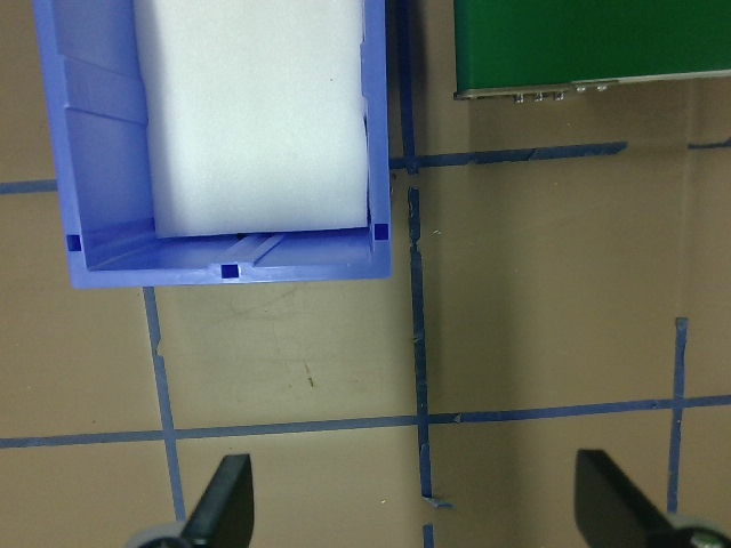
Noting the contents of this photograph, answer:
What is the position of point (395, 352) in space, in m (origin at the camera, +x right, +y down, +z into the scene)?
(0.023, 0.070, 0.474)

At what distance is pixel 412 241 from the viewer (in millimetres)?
452

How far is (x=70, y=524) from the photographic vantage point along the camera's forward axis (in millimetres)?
516

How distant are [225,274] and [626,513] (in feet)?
0.876

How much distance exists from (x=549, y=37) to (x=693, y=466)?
410 mm

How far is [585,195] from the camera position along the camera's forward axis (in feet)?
1.450

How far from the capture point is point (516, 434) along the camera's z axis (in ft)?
1.607

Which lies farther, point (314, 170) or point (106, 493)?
point (106, 493)

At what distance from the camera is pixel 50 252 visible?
459 mm

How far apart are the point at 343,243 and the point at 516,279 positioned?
161 millimetres

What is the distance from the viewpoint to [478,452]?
1.622 feet

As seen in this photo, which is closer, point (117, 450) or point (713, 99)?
point (713, 99)

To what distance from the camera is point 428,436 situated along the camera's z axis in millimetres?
492

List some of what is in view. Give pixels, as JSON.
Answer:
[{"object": "blue bin", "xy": [229, 258]}]

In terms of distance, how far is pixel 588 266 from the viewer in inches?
17.91

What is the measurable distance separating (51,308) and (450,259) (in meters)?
0.356

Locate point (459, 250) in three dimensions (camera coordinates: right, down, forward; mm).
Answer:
(77, -21, 453)
